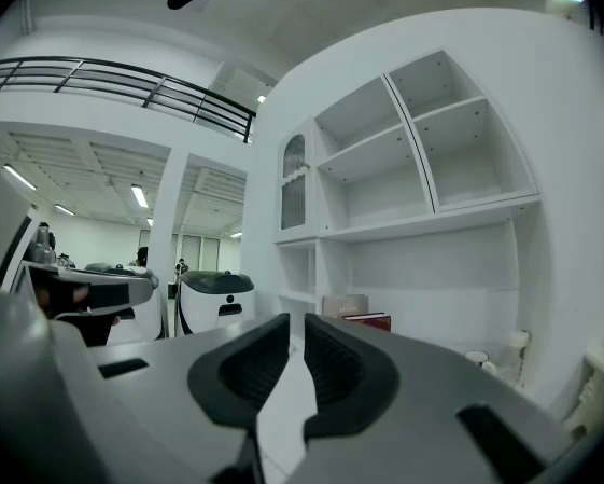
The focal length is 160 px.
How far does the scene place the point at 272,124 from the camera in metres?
1.738

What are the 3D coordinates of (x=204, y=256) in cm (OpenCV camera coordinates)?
(-321.6, 48.9, 486.3)

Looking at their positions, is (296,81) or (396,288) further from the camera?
(296,81)

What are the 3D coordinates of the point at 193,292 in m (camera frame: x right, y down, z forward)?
(-0.708, 0.340, 0.927)

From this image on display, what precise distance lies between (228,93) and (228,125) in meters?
2.026

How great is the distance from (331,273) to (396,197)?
0.439 metres

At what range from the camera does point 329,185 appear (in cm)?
74.8

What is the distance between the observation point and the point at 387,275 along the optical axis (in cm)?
66.9

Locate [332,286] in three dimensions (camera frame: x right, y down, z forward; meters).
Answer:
(0.127, 0.186, 0.672)

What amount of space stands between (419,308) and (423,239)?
27.4 centimetres

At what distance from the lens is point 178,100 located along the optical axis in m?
1.583

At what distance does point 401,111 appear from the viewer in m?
0.420

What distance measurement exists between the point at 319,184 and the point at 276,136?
4.459 feet

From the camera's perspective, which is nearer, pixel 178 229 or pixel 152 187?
pixel 152 187

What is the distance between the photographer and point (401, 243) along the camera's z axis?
638mm

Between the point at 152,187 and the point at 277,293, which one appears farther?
the point at 152,187

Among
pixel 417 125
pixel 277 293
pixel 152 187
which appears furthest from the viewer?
pixel 152 187

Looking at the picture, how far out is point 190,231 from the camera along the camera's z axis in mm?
4653

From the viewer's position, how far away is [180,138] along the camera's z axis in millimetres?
1488

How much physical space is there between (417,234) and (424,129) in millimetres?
387

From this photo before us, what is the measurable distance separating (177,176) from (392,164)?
2060mm

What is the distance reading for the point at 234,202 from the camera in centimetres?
353.3

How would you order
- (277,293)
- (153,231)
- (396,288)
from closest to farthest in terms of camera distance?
(396,288), (277,293), (153,231)
